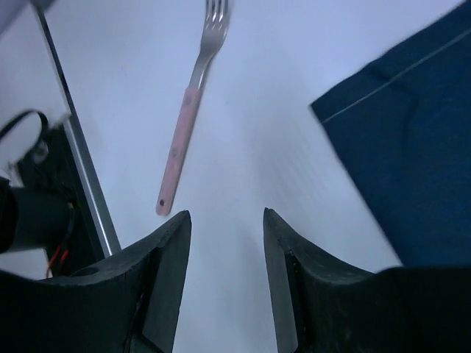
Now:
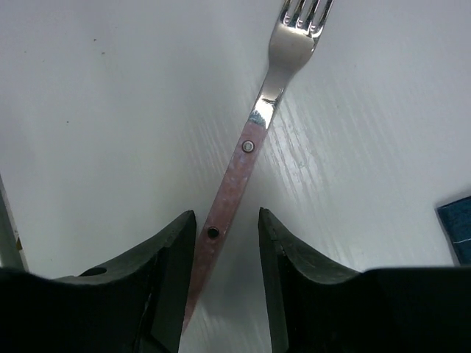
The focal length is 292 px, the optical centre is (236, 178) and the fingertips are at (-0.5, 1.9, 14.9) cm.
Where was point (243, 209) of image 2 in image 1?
[187, 162]
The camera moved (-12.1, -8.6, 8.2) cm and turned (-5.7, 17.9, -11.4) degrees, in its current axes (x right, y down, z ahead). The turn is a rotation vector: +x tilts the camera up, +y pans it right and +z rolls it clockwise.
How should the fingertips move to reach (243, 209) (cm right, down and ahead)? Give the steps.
In image 1: (187, 162)
Lens distortion: small
With the camera's turn undone = (187, 162) rotated by (5.7, -17.9, 11.4) degrees = (92, 109)
Parallax in x = 92 - 243 = -151 px
Pixels from centre = 92 - 236 = -144 px
Depth = (focal length · move right - pixels from centre · move ahead) / parallax = (292 · (-12.1) - (-144) · 8.2) / (-151) = (-3533.2 - (-1180.8)) / (-151) = -2352.4 / (-151) = 15.6 cm
Right of the camera = (x - centre x) · depth / focal length = (243 - 236) · 15.6 / 292 = 0.4 cm
Down from the camera = (y - centre y) · depth / focal length = (209 - 178) · 15.6 / 292 = 1.7 cm
Offset = (right, down, depth) - fingertips = (0.4, 1.7, 15.6) - (-0.5, 1.9, 14.9) = (0.9, -0.2, 0.7) cm
Would closing now pinch that exact spot? maybe
